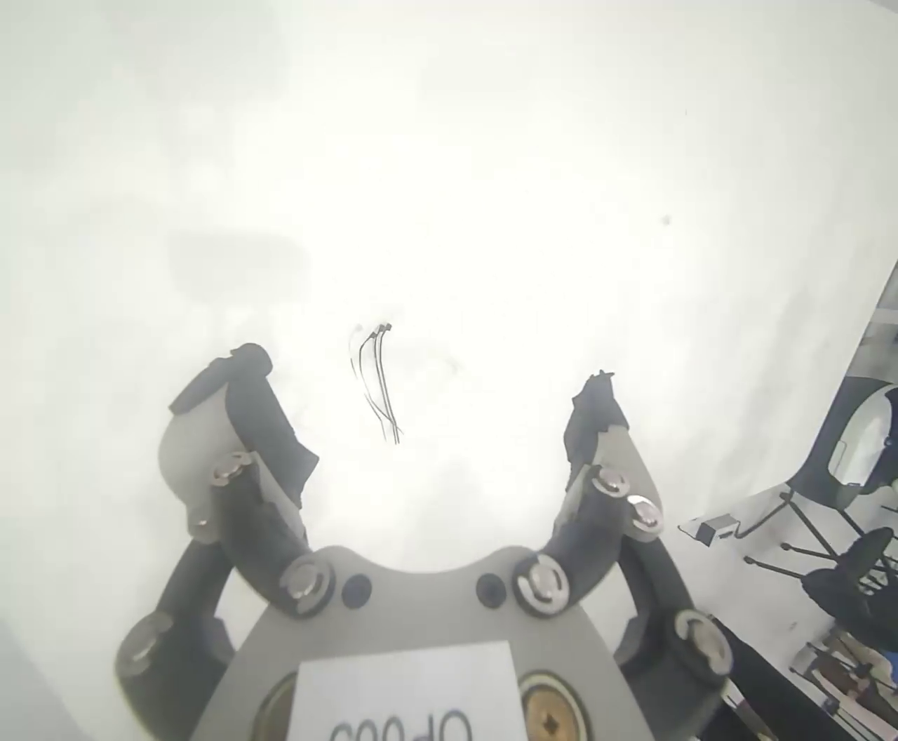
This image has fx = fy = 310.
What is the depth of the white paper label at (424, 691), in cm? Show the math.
True size ≈ 3.3 cm
Endpoints: (295, 691), (518, 691)
Size in pixels = 518 − 295 = 223 px
Depth = focal length × true size / size in pixels = 310 × 3.3 / 223 = 4.6 cm
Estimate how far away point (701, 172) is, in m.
0.28
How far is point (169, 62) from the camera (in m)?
0.15
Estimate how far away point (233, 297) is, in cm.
19.3
